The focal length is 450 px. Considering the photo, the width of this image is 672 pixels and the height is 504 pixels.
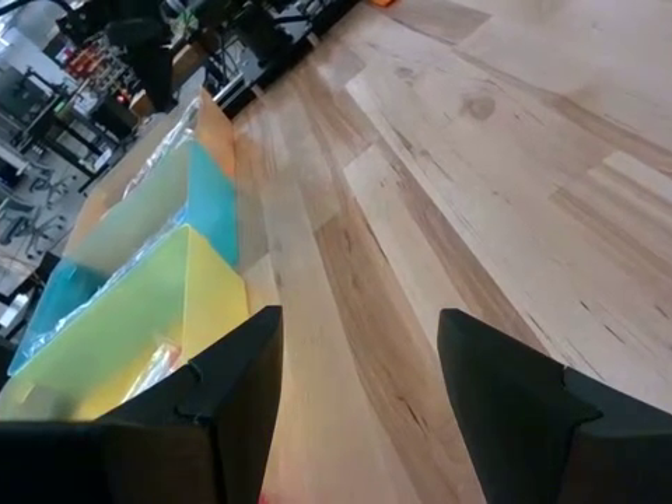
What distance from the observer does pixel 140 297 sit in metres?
0.38

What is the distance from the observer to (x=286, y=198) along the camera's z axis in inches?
16.63

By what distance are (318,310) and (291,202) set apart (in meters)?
0.14

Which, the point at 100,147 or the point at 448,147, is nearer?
the point at 448,147

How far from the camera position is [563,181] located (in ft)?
0.78

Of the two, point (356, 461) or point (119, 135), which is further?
point (119, 135)

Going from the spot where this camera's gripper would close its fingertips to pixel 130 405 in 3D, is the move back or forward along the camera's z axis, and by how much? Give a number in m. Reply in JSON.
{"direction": "back", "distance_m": 0.049}

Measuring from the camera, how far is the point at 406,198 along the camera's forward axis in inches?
12.25

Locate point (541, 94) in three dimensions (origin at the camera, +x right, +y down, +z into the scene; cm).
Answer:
(12.8, -9.9, 28.6)

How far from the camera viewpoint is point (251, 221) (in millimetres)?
442

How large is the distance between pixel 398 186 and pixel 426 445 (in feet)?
0.59

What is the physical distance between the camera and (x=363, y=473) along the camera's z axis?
21.1 cm

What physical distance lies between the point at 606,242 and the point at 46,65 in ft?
17.94

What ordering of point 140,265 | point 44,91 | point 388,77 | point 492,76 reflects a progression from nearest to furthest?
point 492,76
point 140,265
point 388,77
point 44,91

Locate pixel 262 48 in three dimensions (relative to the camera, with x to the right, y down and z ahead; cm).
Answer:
(-10.5, -29.0, 64.5)

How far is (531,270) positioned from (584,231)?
0.097 feet

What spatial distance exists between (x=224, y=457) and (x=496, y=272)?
0.20 m

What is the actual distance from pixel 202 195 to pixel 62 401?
24.3 cm

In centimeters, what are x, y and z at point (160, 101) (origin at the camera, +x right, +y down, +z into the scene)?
(-20.8, -17.8, 53.3)

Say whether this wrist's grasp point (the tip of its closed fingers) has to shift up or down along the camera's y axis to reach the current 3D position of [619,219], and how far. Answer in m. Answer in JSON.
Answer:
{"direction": "up", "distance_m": 0.035}

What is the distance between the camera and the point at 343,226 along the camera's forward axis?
338 mm

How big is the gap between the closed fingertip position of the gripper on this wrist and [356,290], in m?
0.18

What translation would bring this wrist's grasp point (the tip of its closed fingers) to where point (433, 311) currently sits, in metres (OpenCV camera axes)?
(0.043, 0.011, 0.132)

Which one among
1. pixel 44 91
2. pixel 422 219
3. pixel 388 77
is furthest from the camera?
pixel 44 91

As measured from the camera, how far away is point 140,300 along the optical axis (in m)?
0.39

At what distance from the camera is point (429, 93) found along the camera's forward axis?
0.37 metres
